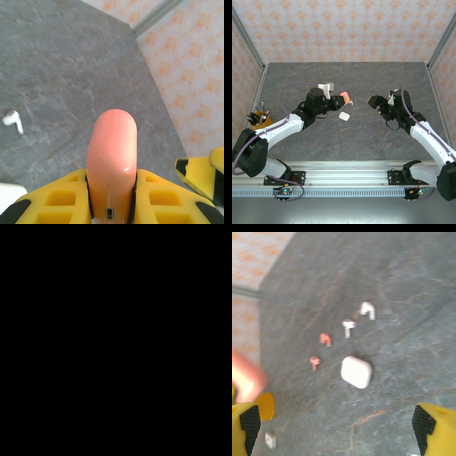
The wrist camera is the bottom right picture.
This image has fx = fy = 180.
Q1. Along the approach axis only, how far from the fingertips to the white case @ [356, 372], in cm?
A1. 17.7

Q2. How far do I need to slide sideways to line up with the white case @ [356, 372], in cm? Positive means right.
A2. 3.3

